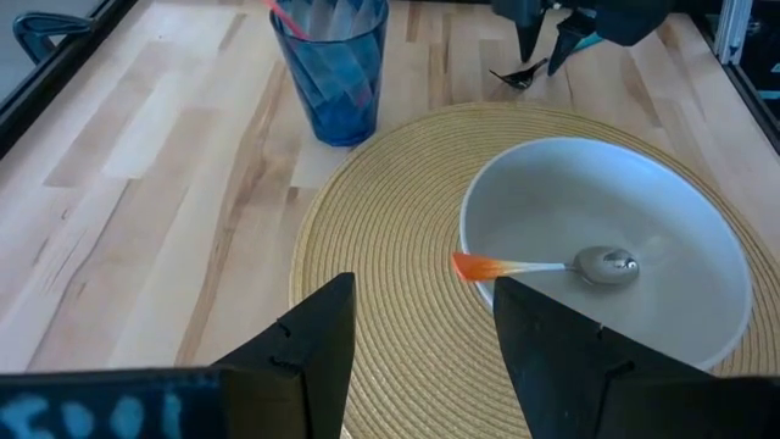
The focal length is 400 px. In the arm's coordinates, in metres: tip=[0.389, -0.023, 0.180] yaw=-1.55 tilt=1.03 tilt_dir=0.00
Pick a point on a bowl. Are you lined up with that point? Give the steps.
Bowl: at (683, 209)
Going straight down, the gripper lands at: (405, 428)
Offset right in the picture: about 0.191 m
Offset up in the picture: about 0.122 m
Picture right, in the arm's axes = (cos(yaw), sin(yaw)) = (cos(-1.55), sin(-1.55)) = (0.021, -1.000)
Picture up, in the arm's axes = (-sin(yaw), cos(yaw)) = (1.000, 0.021)
Move = offset right * picture right + offset up * picture up = 0.191 * (0.021, -1.000) + 0.122 * (1.000, 0.021) = (0.126, -0.188) m
Target = tip + move = (0.389, -0.023) + (0.126, -0.188) = (0.515, -0.211) m
Length of the move = sqrt(0.126^2 + (-0.188)^2) = 0.226 m
Lined up (within 0.02 m)? 0.226 >= 0.02, so no
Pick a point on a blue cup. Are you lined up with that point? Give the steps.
Blue cup: at (332, 67)
Going straight down, the gripper lands at: (405, 428)
Offset right in the picture: about -0.054 m
Offset up in the picture: about 0.221 m
Picture right, in the arm's axes = (cos(yaw), sin(yaw)) = (cos(-1.55), sin(-1.55)) = (0.021, -1.000)
Picture up, in the arm's axes = (-sin(yaw), cos(yaw)) = (1.000, 0.021)
Move = offset right * picture right + offset up * picture up = -0.054 * (0.021, -1.000) + 0.221 * (1.000, 0.021) = (0.220, 0.059) m
Target = tip + move = (0.389, -0.023) + (0.220, 0.059) = (0.609, 0.036) m
Length of the move = sqrt(0.220^2 + 0.059^2) = 0.228 m
Lined up (within 0.02 m)? 0.228 >= 0.02, so no
